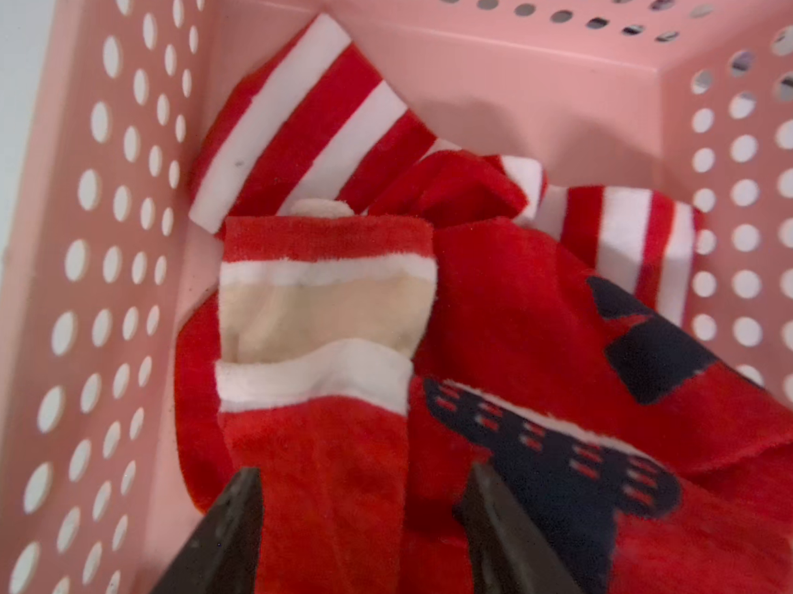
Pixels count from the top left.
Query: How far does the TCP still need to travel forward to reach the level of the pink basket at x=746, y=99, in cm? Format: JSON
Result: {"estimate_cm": 10.1}
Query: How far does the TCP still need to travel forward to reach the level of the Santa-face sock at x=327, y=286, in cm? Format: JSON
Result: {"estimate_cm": 4.5}
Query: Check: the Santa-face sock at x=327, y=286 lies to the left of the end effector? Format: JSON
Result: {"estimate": true}
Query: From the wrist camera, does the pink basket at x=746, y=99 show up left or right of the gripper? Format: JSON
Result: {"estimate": "right"}
